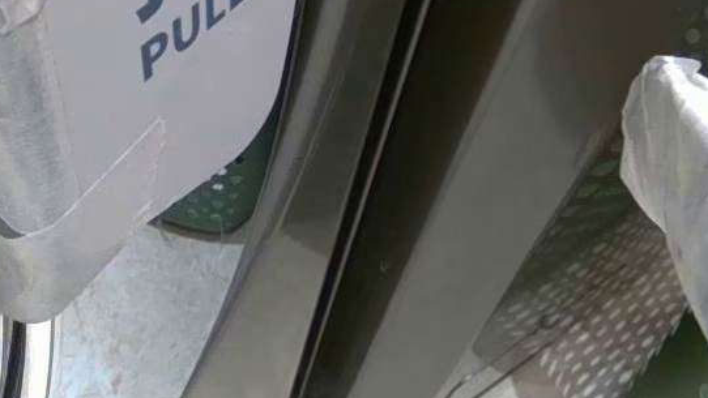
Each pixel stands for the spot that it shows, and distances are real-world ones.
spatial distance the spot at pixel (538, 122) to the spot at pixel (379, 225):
7 cm
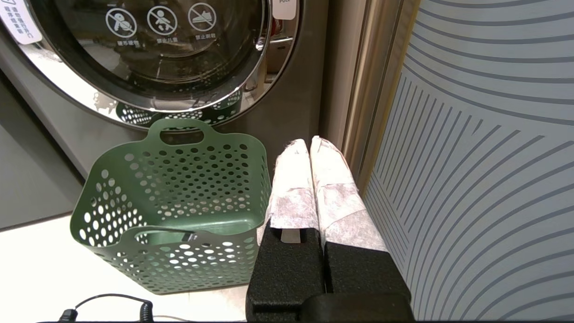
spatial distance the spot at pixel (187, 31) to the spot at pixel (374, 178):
45 cm
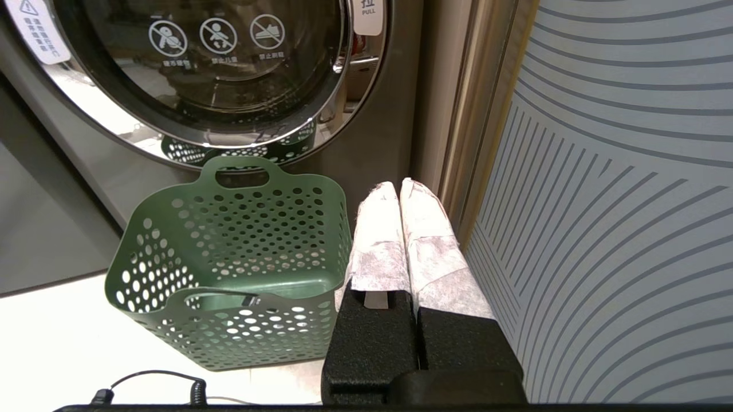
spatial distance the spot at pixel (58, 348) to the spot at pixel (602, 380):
100 cm
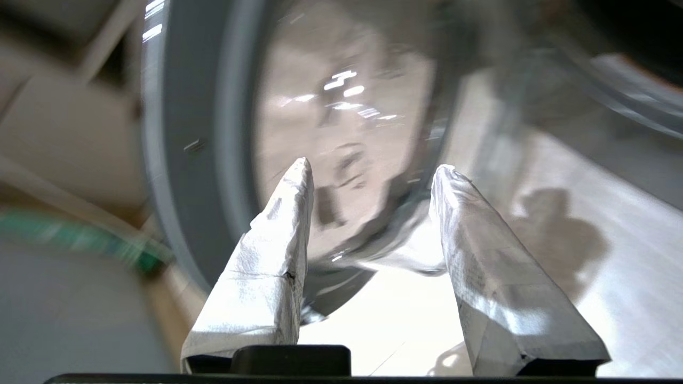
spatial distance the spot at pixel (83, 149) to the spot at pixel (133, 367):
74 cm
